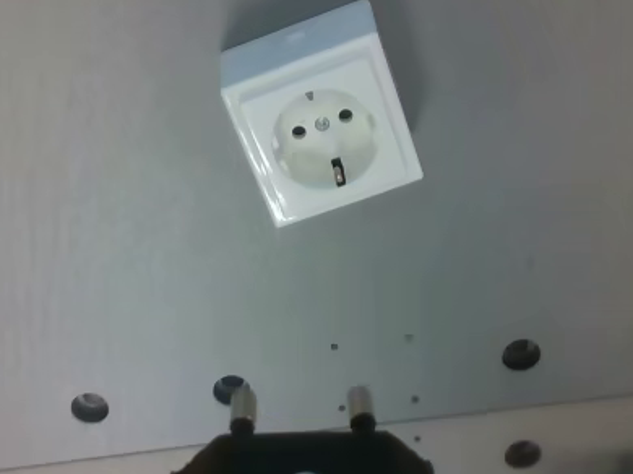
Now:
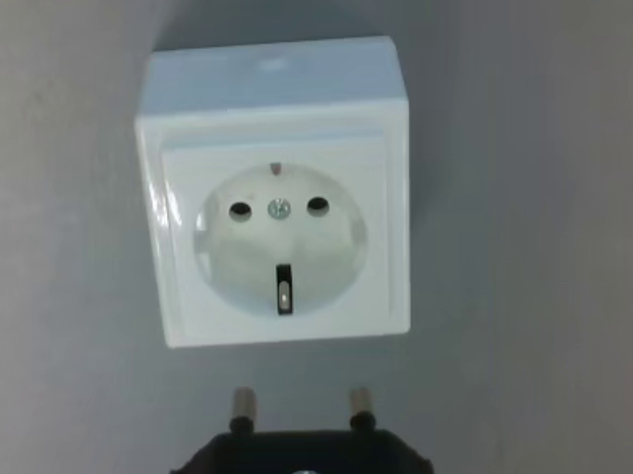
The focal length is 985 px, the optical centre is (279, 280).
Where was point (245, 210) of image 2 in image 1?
[302, 130]
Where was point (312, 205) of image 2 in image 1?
[341, 116]
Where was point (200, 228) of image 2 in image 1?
[276, 146]
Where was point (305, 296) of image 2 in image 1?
[351, 171]
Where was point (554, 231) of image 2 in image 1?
[514, 94]
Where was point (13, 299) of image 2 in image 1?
[177, 237]
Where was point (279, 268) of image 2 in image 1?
[333, 161]
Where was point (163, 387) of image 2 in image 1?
[287, 272]
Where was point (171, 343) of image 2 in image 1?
[279, 224]
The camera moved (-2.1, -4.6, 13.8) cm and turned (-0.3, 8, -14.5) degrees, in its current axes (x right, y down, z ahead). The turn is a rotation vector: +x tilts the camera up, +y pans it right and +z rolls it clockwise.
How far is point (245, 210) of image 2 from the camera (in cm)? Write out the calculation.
Same point in image 1: (302, 130)
Lens distortion: small
Without the rotation = (302, 130) rotated by (0.3, -8, 14.5) degrees = (203, 117)
Shift in y = 117 - 210 = -93 px
Pixels from centre = 117 - 280 = -163 px
Depth = (focal length * move down - pixels from centre * move ahead) / shift = (985 * (-4.6) - (-163) * 13.8) / (-93) = (-4531 - (-2249.4)) / (-93) = -2281.6 / (-93) = 24.5 cm
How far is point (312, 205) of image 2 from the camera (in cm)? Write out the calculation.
Same point in image 1: (341, 116)
Lens distortion: small
Without the rotation = (341, 116) rotated by (0.3, -8, 14.5) degrees = (244, 114)
Shift in y = 114 - 205 = -91 px
Pixels from centre = 114 - 280 = -166 px
Depth = (focal length * move down - pixels from centre * move ahead) / shift = (985 * (-4.6) - (-166) * 13.8) / (-91) = (-4531 - (-2290.8)) / (-91) = -2240.2 / (-91) = 24.6 cm
